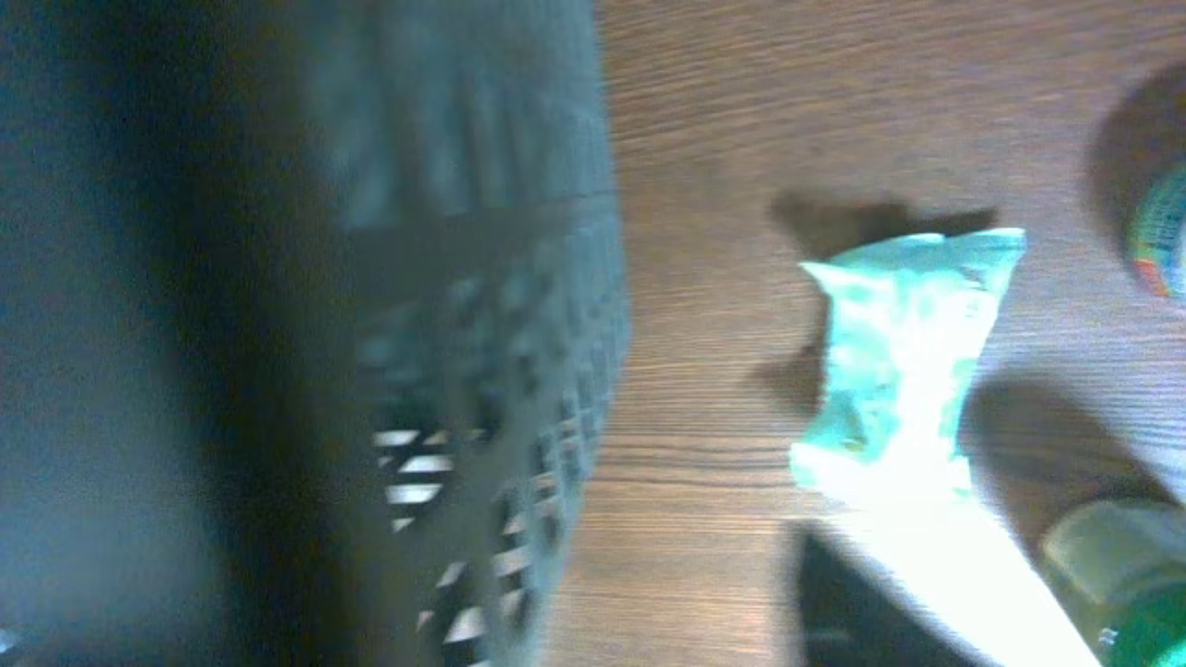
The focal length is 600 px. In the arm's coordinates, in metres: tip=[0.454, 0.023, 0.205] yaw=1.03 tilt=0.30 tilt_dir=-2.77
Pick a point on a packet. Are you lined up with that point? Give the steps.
Packet: pixel (916, 286)
Where the gripper would land: (694, 301)
Offset right in the picture ≈ 0.087 m
Offset up in the picture ≈ 0.018 m
Picture right, in the arm's axes = (cos(yaw), sin(yaw)) = (cos(1.03), sin(1.03)) = (0.515, 0.857)
Picture up, in the arm's axes = (-sin(yaw), cos(yaw)) = (-0.857, 0.515)
Move = offset right × picture right + offset up × picture up = 0.087 × (0.515, 0.857) + 0.018 × (-0.857, 0.515) = (0.029, 0.084) m
Goal = tip + move = (0.454, 0.023) + (0.029, 0.084) = (0.483, 0.107) m
Distance to move = √(0.029² + 0.084²) = 0.089 m
Lined up (within 0.02 m)? 0.089 ≥ 0.02, so no
